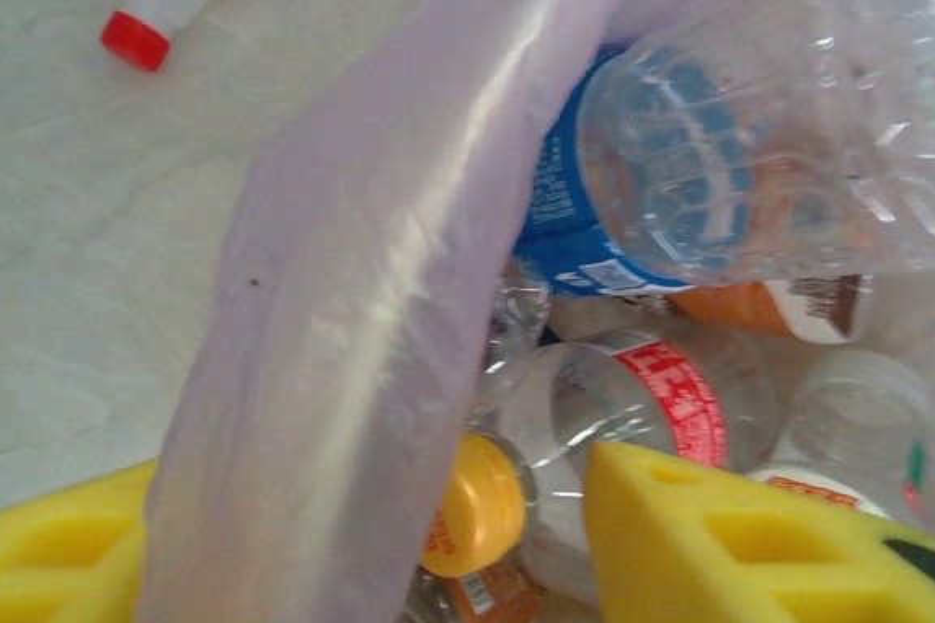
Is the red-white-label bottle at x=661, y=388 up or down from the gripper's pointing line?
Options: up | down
down
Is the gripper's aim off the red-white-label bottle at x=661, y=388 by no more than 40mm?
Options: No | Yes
No
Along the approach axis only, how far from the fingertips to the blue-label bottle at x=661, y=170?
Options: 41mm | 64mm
64mm
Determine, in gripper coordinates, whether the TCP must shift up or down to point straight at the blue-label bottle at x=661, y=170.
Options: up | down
up
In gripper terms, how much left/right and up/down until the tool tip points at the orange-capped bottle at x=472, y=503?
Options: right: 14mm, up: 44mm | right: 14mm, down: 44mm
right: 14mm, down: 44mm
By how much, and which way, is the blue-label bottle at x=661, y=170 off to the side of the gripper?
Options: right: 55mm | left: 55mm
right: 55mm
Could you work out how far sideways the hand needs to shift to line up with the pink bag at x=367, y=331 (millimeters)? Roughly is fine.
Left: 5mm.
